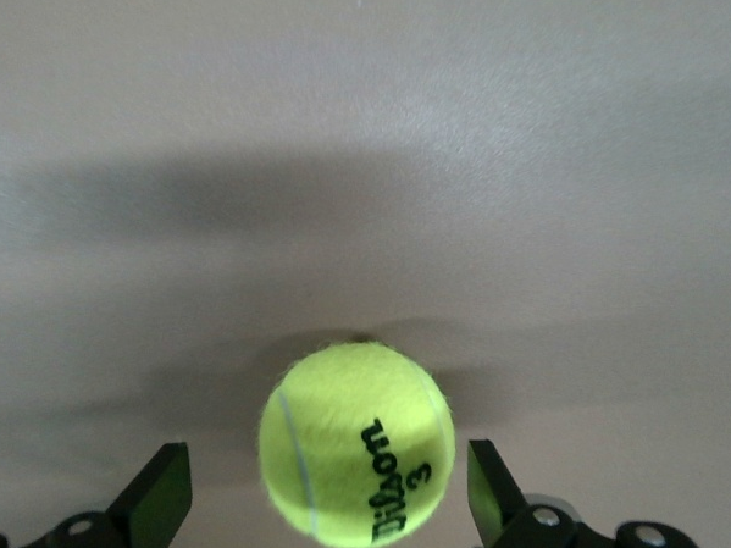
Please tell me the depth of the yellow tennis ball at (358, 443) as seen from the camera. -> 13.7 cm.
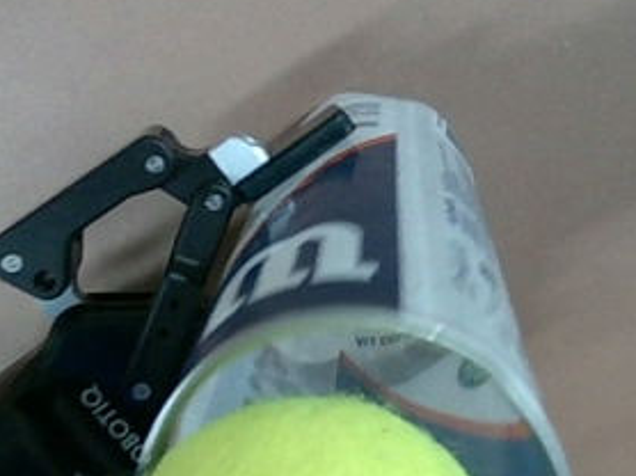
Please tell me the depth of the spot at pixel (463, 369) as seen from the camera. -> 17.6 cm.
